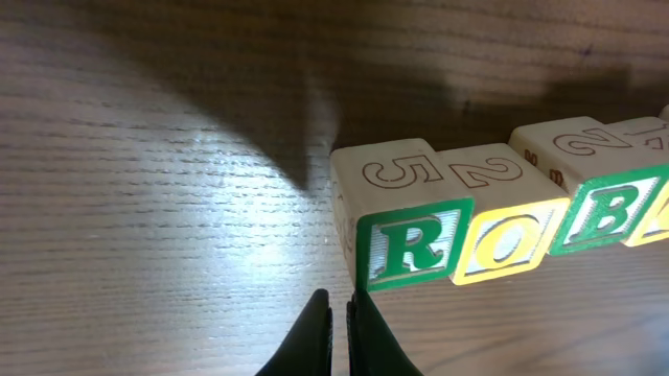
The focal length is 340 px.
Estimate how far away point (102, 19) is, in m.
0.07
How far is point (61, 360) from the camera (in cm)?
12.8
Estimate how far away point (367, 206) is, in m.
0.08
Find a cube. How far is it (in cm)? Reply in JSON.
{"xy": [402, 208], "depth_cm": 7.6}
